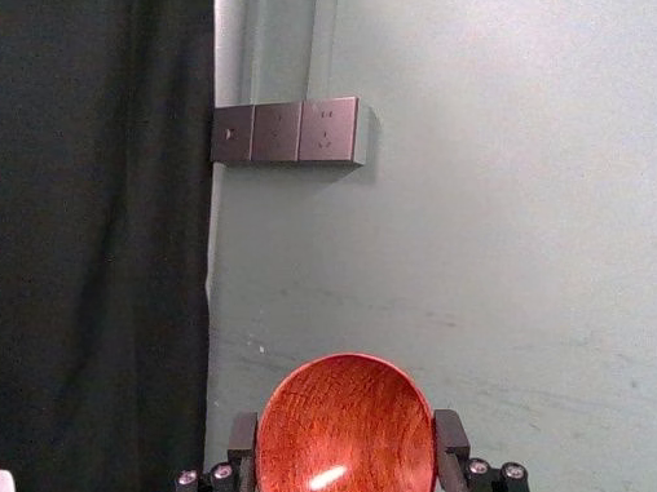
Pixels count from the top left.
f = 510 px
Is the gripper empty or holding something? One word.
Holding
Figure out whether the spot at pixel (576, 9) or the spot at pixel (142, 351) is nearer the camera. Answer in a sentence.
That's the spot at pixel (576, 9).
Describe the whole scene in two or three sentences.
A gripper at the bottom of the frame holds a glossy reddish-brown wood-grain bowl or similar rounded item between its two dark fingers. Behind it is a pale grey-green wall with some faint scuffs and a row of three dark outlet plates. A black curtain or cloth hangs down the left side.
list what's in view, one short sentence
A reddish wood-grain bowl-like object, black gripper fingers, a black curtain or cloth, a pale wall and a row of dark outlet plates.
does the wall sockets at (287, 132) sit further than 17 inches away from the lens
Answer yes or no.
Yes.
